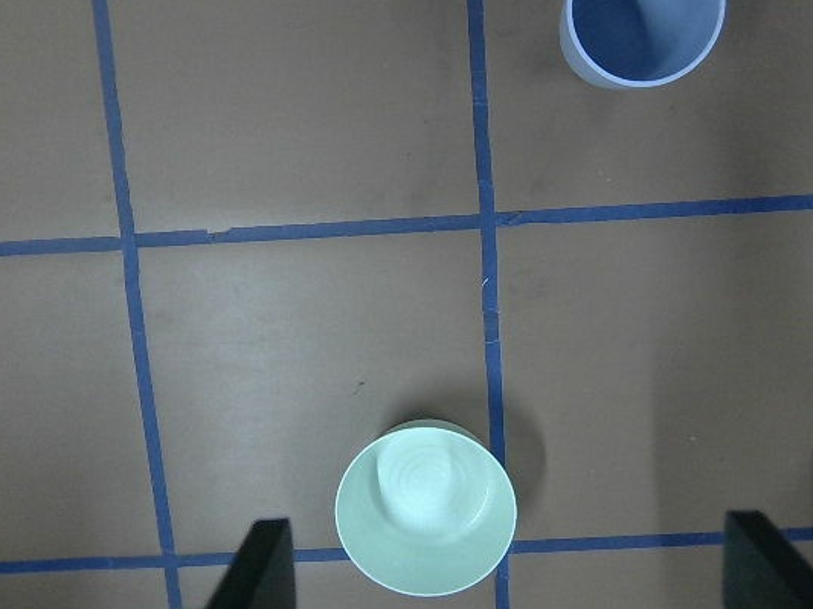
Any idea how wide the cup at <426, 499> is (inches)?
Approximately 4.6 in.
